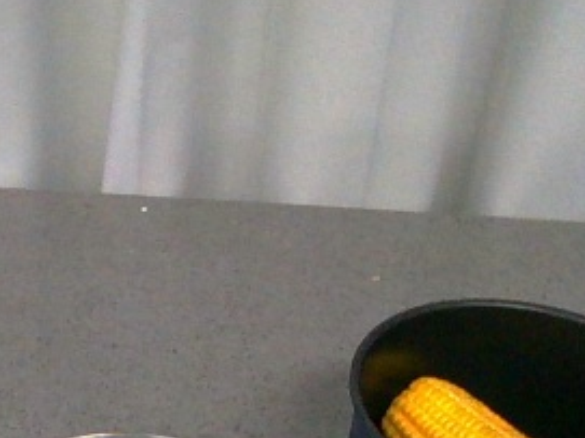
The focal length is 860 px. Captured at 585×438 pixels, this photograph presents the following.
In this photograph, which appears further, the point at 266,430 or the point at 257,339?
the point at 257,339

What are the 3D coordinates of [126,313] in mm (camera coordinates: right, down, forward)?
(-113, 64, 576)

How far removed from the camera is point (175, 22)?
677 mm

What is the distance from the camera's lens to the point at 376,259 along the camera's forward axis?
0.68 m

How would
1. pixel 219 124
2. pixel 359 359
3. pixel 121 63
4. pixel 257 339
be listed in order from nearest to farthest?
pixel 359 359 → pixel 257 339 → pixel 121 63 → pixel 219 124

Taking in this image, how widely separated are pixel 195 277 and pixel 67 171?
190 mm

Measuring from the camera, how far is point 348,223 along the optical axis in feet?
2.42

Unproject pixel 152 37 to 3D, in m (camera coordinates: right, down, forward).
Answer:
(-0.109, -0.139, 0.673)

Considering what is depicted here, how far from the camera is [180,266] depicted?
644mm

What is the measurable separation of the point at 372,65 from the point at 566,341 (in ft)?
1.04

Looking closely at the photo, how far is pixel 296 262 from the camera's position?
2.179 ft

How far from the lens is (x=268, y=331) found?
0.57m

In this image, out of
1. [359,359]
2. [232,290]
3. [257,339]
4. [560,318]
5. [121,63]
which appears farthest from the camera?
[121,63]

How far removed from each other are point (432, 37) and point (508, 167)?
0.433 feet

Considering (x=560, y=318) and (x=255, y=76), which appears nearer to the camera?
(x=560, y=318)

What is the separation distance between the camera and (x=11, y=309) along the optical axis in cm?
56.4

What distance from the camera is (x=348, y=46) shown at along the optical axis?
69.9cm

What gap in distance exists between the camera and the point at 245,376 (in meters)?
0.52

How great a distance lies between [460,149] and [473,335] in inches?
13.03

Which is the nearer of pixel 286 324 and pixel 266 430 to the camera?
pixel 266 430

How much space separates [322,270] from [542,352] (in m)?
0.22

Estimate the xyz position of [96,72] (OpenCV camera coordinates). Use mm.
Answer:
(-160, -119, 701)

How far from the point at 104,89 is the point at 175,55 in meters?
0.07
